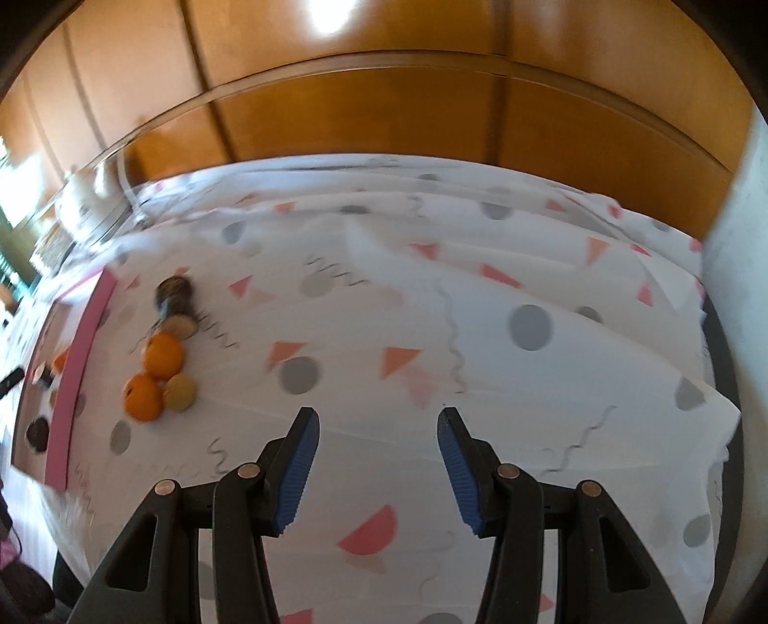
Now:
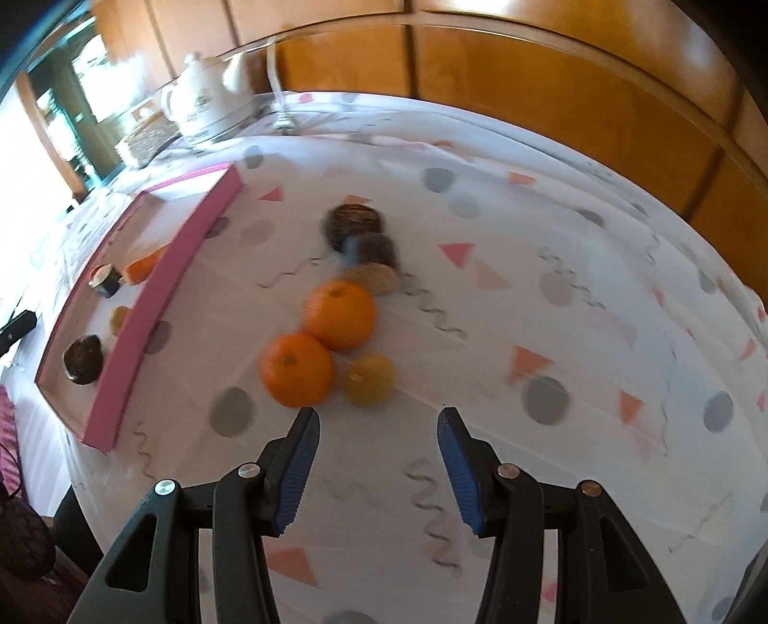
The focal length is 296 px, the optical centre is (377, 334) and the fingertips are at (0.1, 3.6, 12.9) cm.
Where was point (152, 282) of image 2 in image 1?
[67, 367]
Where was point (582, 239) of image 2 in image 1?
[342, 233]
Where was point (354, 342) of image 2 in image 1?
[170, 371]
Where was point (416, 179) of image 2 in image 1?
[219, 239]
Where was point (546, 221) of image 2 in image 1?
[311, 231]
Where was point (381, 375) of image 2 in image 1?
[177, 388]
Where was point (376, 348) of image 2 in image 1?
[185, 372]
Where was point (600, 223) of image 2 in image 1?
[362, 211]
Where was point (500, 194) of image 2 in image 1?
[277, 226]
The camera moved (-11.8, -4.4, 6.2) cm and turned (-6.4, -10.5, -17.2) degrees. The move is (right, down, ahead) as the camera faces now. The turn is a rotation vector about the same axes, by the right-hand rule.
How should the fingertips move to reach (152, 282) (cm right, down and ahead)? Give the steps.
Match in image 1: (67, 367)
Lens distortion: too large to triangulate
Depth ≈ 18.2 cm
Right of the camera ≈ -17.8 cm
Down from the camera ≈ -4.1 cm
From the fingertips = (right, down, depth) - fingertips = (-17.8, -4.1, 18.2) - (0.1, 3.6, 12.9) = (-17.9, -7.7, 5.3) cm
Between the fingers? no
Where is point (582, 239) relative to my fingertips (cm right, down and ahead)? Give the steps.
Match in image 1: (342, 233)
Lens distortion: too large to triangulate
Depth ≈ 18.8 cm
Right of the camera ≈ 16.6 cm
Down from the camera ≈ -7.7 cm
From the fingertips = (right, down, depth) - fingertips = (16.6, -7.7, 18.8) - (0.1, 3.6, 12.9) = (16.5, -11.3, 5.9) cm
Between the fingers? no
